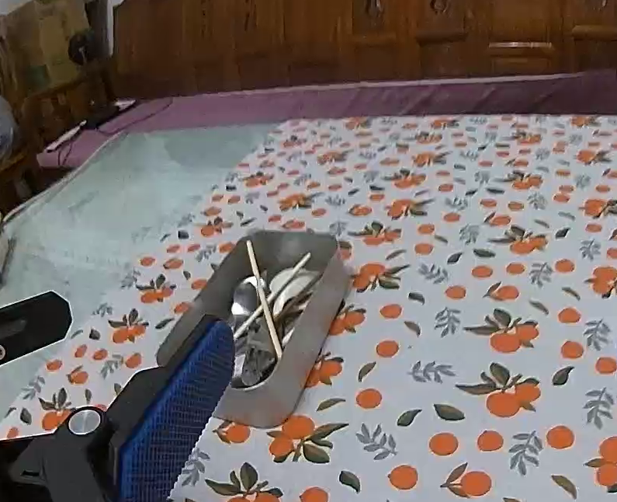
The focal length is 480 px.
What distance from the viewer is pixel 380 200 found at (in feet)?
2.10

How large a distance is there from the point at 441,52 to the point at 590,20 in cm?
47.9

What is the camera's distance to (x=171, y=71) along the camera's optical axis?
1879 millimetres

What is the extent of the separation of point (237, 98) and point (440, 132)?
105.0cm

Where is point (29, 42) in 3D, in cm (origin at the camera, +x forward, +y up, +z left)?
(175.6, 84.7, 132.9)

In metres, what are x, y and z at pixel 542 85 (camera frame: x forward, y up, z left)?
(1.140, 0.451, -0.633)

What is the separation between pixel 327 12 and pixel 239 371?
4.586 feet

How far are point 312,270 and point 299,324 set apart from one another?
139 millimetres

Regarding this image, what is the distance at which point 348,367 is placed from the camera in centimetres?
42.3

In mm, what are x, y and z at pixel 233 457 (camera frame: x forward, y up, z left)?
(370, -170, 69)

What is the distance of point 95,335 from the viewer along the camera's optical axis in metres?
0.54

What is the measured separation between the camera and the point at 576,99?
1032mm

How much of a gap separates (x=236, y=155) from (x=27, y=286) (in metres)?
0.46

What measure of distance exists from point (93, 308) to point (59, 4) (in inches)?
73.44

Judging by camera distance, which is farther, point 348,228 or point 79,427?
point 348,228

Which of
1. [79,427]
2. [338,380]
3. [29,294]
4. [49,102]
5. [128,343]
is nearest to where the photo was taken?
[79,427]

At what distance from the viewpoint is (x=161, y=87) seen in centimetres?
193.3

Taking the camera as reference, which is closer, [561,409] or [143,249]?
[561,409]

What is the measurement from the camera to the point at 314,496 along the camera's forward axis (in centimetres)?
32.6

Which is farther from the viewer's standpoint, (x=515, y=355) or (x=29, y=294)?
(x=29, y=294)

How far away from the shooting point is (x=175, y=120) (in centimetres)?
160.1

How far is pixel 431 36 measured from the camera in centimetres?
134.5

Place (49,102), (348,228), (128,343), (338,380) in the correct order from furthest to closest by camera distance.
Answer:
(49,102) → (348,228) → (128,343) → (338,380)
